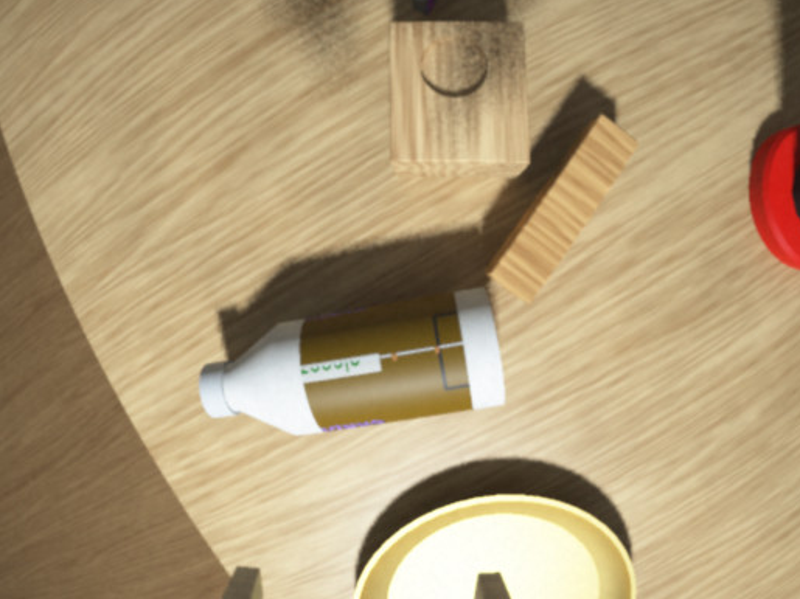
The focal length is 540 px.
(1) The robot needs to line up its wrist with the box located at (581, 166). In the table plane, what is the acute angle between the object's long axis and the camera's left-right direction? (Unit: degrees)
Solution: 54 degrees
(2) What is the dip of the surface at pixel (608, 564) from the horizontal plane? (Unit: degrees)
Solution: 36 degrees
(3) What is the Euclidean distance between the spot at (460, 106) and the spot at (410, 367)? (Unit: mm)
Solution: 122mm
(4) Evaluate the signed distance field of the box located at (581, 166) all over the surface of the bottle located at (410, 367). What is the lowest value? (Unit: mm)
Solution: 6mm
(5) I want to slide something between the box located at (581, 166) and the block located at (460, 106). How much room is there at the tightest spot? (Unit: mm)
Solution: 15mm
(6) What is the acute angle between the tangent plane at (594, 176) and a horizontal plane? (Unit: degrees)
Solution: 0 degrees
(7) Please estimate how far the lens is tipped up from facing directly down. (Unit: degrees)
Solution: 6 degrees
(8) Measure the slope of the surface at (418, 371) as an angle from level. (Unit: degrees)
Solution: 2 degrees
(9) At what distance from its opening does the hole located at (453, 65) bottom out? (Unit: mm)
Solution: 6mm
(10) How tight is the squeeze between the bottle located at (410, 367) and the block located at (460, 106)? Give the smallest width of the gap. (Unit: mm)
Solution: 59mm
